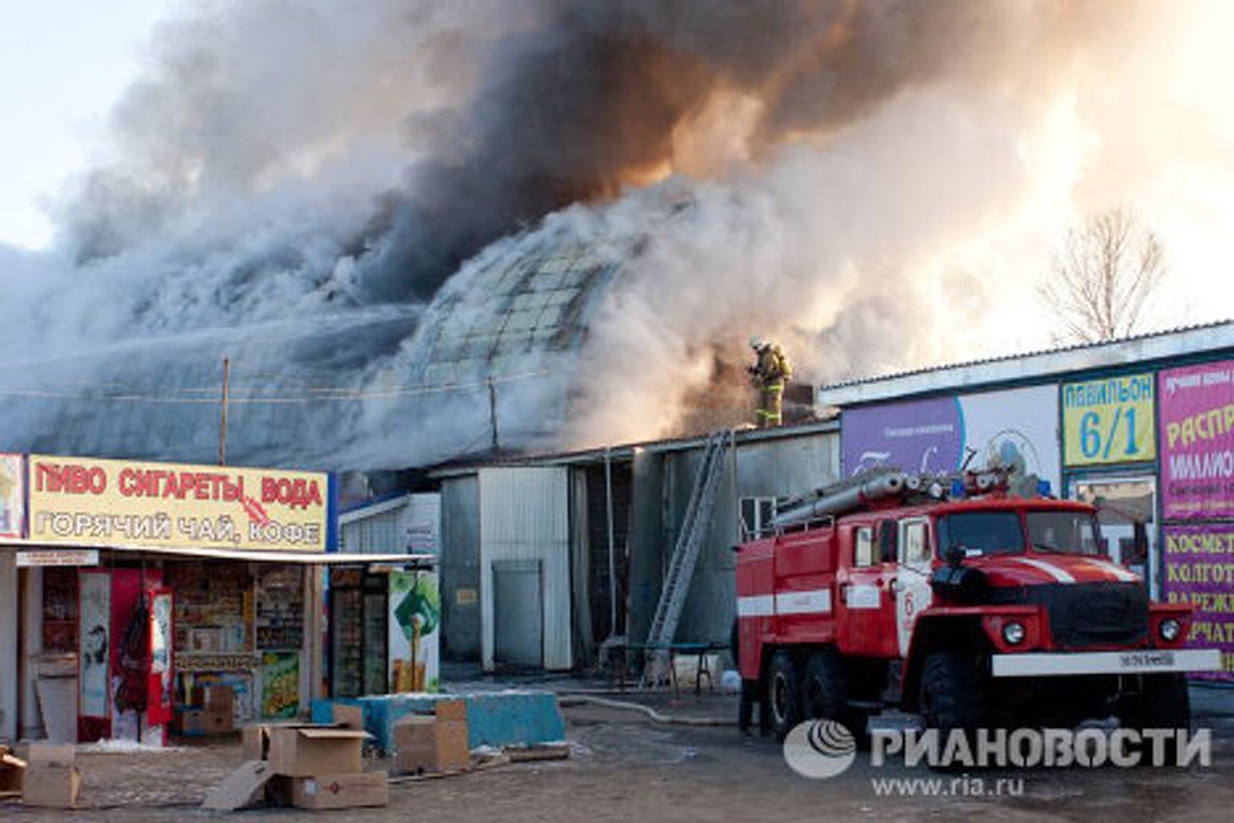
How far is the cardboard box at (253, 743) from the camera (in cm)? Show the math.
Opposite edges: (255, 722), (255, 760)
Actual size ≈ 34.9 cm
Size in the image = 760 − 722 = 38 px
Focal length ≈ 1660 px
Depth = focal length × actual size ÷ size in the image = 1660 × 34.9 ÷ 38 = 1524.6 cm
